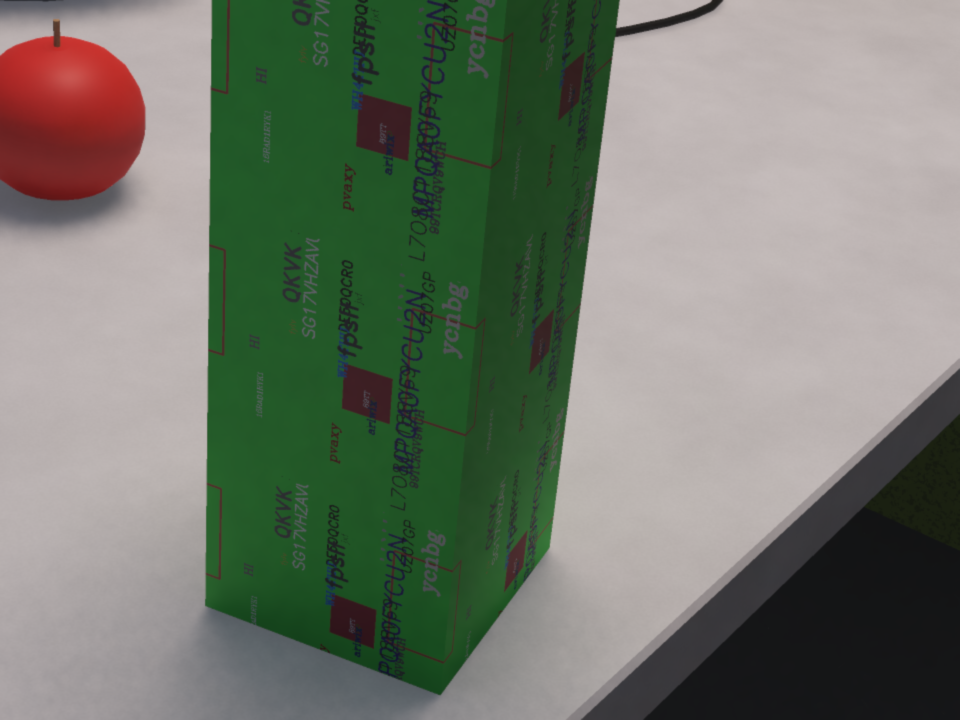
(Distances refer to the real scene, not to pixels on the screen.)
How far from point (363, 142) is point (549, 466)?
141 mm

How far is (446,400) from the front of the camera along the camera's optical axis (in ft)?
1.569

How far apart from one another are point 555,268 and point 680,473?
0.138 metres

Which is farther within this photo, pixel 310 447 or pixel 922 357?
pixel 922 357

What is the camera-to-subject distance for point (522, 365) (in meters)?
0.507

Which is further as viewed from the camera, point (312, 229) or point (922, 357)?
point (922, 357)

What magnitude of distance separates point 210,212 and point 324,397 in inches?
2.15

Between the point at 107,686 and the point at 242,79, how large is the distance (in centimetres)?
16.9

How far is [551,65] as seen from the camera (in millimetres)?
459

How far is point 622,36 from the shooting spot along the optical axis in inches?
36.48

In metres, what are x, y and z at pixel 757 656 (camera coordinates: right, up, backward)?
(0.213, -0.228, -1.504)

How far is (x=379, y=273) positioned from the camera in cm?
46.9

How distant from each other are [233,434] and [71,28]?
42.1cm

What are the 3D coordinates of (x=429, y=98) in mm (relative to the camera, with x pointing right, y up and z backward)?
(-11, 59, -440)

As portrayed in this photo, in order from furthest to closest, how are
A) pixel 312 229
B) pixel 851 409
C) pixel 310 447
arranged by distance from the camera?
pixel 851 409 > pixel 310 447 > pixel 312 229

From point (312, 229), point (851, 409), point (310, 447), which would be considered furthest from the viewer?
point (851, 409)

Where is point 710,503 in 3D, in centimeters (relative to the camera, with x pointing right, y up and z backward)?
(7.2, -4.5, -61.2)

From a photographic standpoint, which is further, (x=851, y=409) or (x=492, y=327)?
(x=851, y=409)

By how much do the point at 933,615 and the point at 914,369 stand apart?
920mm

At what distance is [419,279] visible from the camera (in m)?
0.465

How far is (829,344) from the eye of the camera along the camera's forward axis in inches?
27.59

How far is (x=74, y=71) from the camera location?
0.711 m

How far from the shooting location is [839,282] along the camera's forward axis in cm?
74.0
